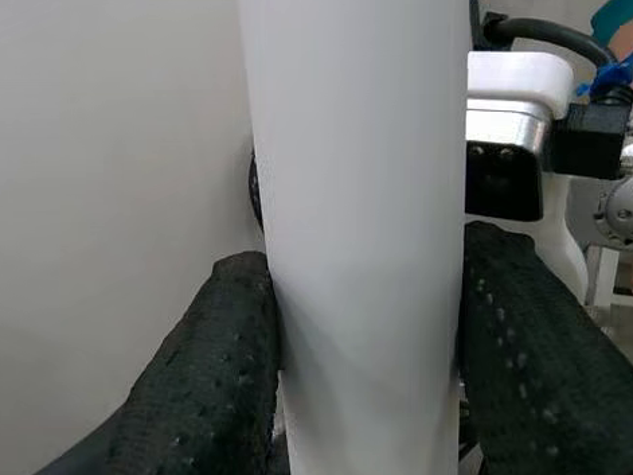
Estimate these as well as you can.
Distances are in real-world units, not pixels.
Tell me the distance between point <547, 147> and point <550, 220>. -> 2.3 cm
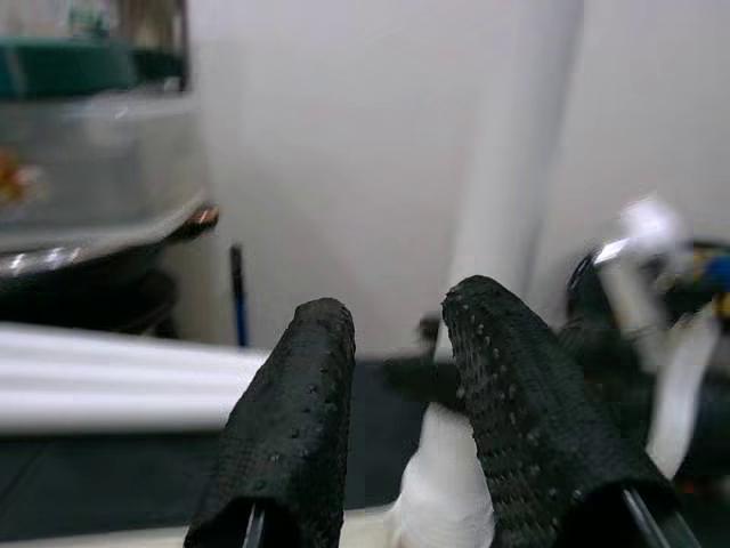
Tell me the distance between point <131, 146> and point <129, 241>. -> 10.6 cm
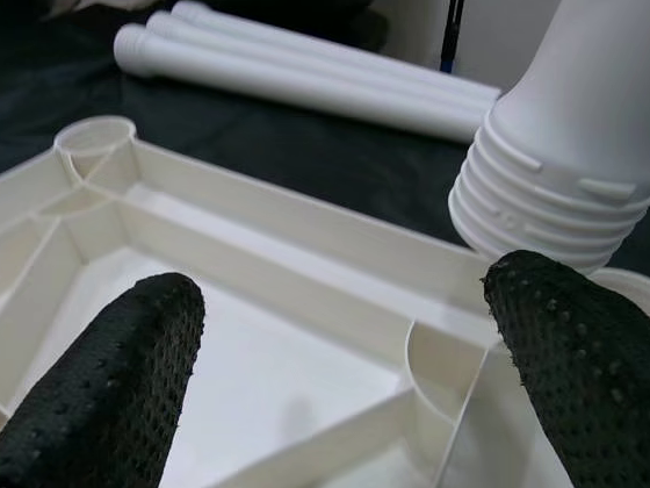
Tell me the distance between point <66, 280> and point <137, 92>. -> 25.6 cm
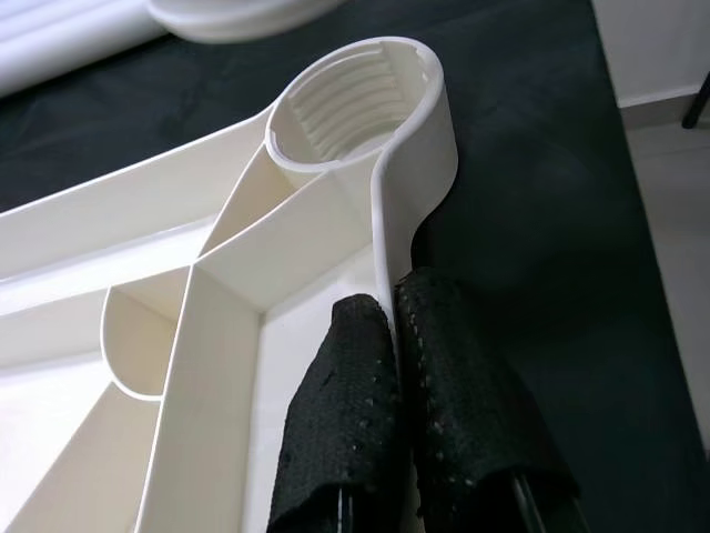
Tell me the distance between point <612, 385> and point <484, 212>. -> 4.6 cm
